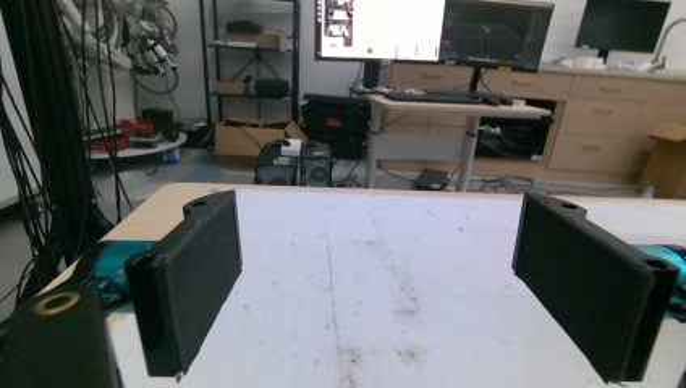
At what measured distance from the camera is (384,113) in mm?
2645

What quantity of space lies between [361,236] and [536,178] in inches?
113.14

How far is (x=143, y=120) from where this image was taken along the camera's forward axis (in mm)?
2718

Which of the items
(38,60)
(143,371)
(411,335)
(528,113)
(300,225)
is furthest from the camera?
(528,113)

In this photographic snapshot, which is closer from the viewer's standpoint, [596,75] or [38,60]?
[38,60]

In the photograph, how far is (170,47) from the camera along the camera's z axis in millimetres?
2723

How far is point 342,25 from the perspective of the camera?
1.611 metres

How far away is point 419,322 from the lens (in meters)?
0.243

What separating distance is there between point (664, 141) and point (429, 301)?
321.4 cm

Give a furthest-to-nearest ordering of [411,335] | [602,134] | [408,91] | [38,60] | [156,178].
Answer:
[602,134] > [156,178] > [408,91] > [38,60] > [411,335]

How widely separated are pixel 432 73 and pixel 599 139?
4.610ft

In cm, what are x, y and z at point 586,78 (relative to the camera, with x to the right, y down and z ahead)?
(175.6, -83.7, 251.5)

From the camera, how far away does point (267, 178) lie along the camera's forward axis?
155.7cm

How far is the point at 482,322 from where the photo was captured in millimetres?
248

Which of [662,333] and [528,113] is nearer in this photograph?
[662,333]

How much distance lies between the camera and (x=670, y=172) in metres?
2.430

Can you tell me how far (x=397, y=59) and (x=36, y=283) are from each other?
1.603 metres

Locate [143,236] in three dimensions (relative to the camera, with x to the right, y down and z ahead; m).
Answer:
(-0.206, 0.044, 0.359)

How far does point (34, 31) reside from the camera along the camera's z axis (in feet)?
2.865

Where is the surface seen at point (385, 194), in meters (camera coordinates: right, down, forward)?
(0.057, 0.001, 0.469)

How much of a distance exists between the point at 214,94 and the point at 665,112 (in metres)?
3.493

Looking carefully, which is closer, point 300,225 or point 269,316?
point 269,316

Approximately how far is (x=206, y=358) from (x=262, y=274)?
0.289 ft
